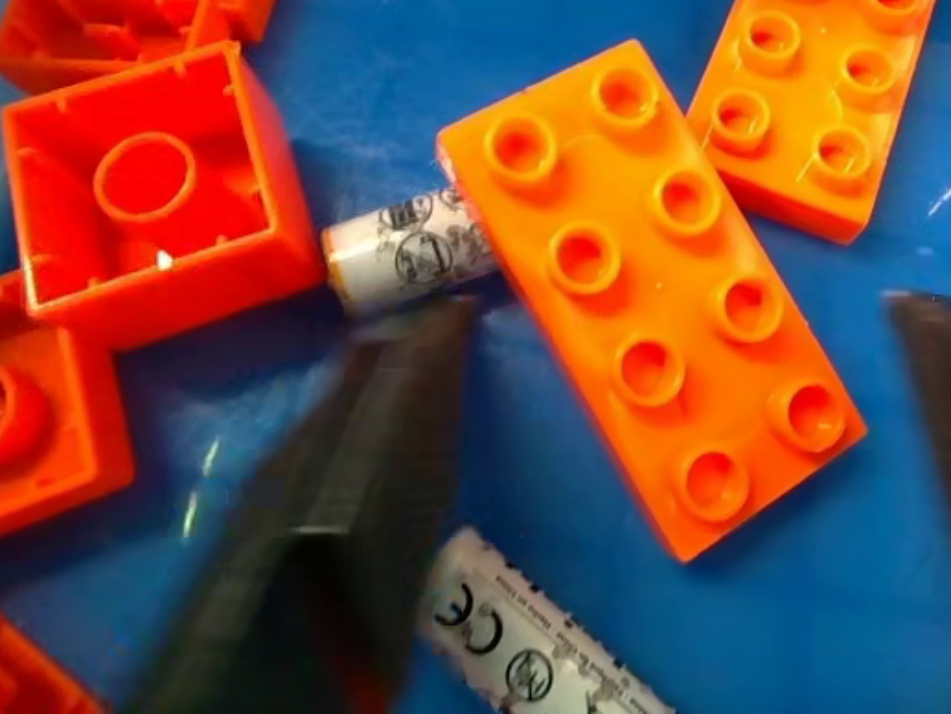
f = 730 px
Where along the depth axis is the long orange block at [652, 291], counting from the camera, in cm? The depth is 9.6 cm.
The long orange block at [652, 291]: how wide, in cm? Around 3.1 cm, I'd say.
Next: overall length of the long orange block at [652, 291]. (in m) 0.064 m.
